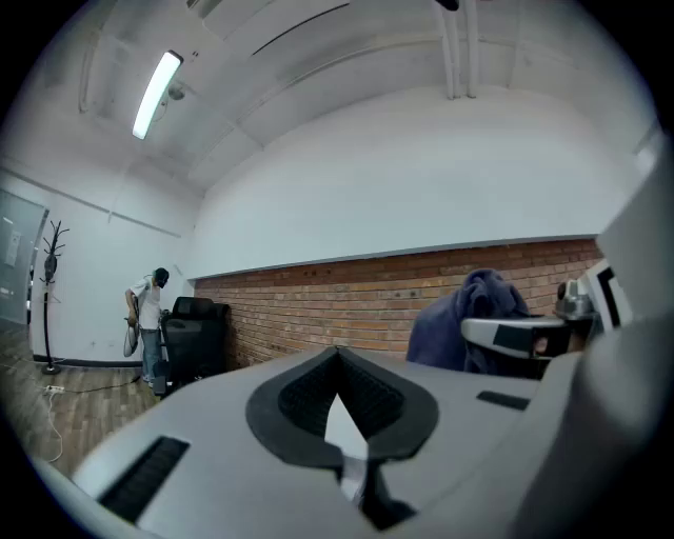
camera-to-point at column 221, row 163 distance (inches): 74.1
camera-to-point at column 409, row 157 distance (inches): 33.5
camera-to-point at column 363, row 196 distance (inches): 36.8
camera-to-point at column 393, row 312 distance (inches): 34.3
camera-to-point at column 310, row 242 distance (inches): 40.9
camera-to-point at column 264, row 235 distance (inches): 49.7
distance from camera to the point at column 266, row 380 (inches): 2.5
